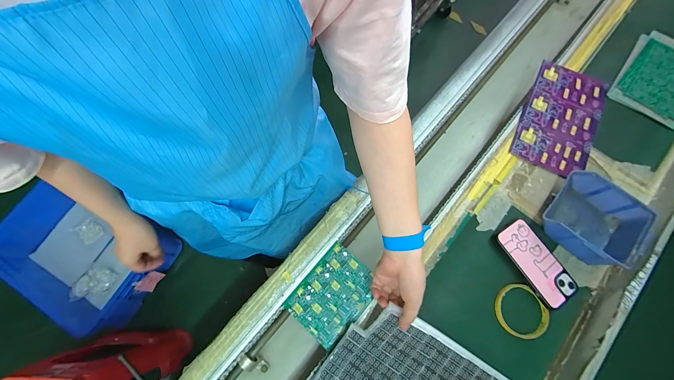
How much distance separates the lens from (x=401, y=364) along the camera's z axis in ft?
1.406

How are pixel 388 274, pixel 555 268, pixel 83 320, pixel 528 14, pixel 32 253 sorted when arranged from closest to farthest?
pixel 388 274
pixel 555 268
pixel 528 14
pixel 83 320
pixel 32 253

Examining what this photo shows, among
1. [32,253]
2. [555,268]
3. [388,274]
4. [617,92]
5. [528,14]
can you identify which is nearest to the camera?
[388,274]

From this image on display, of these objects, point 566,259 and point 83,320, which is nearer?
point 566,259

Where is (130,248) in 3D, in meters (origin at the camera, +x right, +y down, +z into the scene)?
(-0.340, 0.096, 0.468)

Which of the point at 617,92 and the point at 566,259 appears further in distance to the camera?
the point at 617,92

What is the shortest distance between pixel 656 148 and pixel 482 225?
1.314 ft

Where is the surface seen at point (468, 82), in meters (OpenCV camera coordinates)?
(0.295, -0.240, 0.635)

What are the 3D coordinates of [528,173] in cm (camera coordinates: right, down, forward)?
(37.7, -3.2, 56.0)

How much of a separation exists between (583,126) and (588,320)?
14.88 inches

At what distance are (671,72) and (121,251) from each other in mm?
1142

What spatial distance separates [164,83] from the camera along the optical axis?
0.750 feet

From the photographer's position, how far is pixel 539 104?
59.9 cm

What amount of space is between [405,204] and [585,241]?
0.322 meters

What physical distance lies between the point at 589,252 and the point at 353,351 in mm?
410

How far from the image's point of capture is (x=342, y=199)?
1.818 feet

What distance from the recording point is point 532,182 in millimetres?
552

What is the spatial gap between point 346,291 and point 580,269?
414 mm

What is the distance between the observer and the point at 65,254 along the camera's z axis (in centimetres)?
118.0

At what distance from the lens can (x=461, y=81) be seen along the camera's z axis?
2.056 feet

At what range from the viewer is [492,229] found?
530 mm

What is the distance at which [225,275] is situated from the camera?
1190 mm

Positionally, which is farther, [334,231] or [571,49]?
[571,49]
